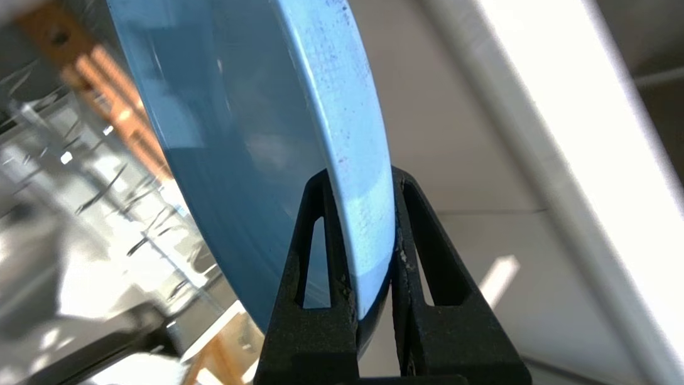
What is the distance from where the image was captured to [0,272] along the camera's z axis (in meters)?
0.818

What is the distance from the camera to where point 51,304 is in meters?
0.855

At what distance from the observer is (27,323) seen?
0.831 metres

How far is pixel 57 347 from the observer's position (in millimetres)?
852

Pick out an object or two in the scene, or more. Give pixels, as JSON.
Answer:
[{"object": "light-blue plate", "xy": [244, 95]}]

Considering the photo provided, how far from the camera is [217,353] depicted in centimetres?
47.3

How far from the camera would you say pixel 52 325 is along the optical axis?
0.852 metres

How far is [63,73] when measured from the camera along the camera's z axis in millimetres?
461

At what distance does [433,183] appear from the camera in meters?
0.473
